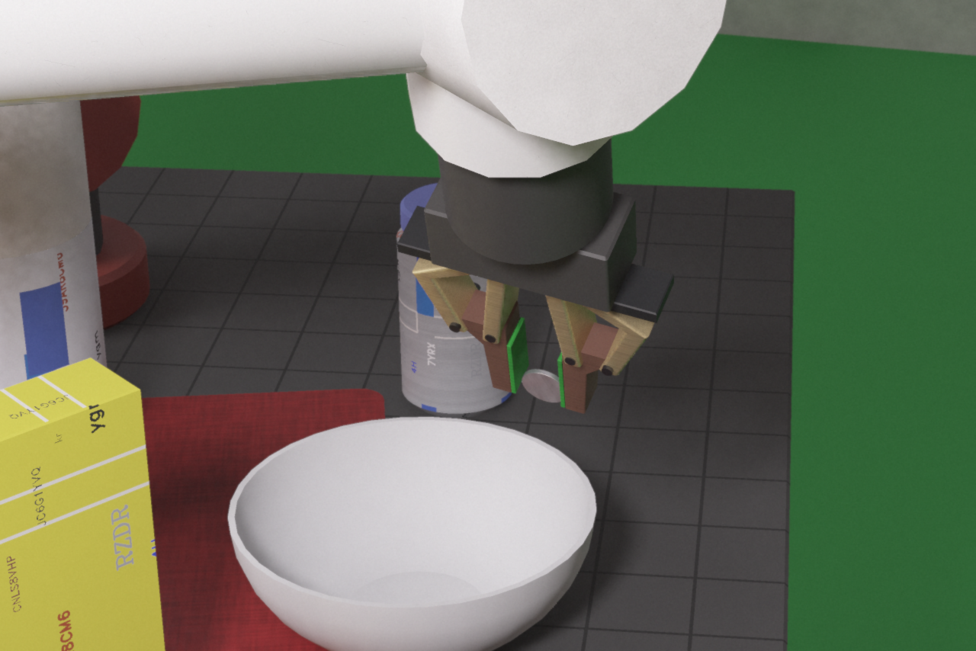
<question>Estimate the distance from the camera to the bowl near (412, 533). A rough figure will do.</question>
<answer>Somewhere near 44 in.</answer>
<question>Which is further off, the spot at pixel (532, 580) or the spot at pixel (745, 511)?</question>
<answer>The spot at pixel (745, 511), I'd say.</answer>
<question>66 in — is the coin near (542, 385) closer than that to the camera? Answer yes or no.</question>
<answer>Yes.</answer>
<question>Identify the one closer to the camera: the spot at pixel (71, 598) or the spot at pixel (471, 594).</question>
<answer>It's the spot at pixel (71, 598).</answer>
